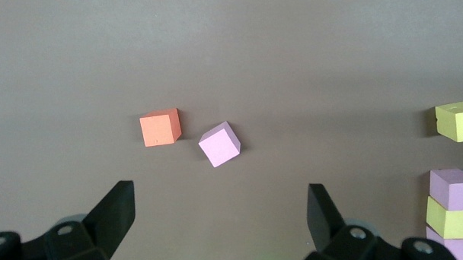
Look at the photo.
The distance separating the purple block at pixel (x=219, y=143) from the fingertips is 0.419 m.
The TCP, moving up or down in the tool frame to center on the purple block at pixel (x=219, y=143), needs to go 0.083 m down.
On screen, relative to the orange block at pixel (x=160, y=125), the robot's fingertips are lower.
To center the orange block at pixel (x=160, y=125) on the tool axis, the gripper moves 0.147 m to the left and 0.049 m down.
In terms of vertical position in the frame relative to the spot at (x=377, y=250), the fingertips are further up.
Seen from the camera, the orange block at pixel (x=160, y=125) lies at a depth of 0.581 m.
